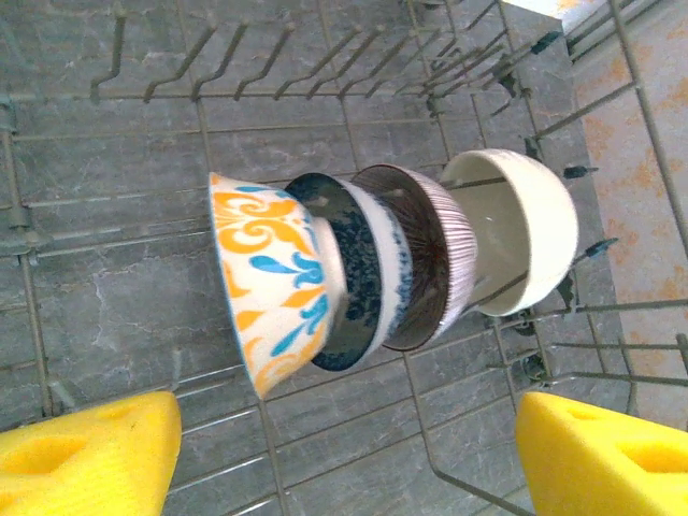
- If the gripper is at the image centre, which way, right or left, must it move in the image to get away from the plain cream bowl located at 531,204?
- Left
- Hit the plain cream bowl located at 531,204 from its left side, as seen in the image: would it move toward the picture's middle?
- No
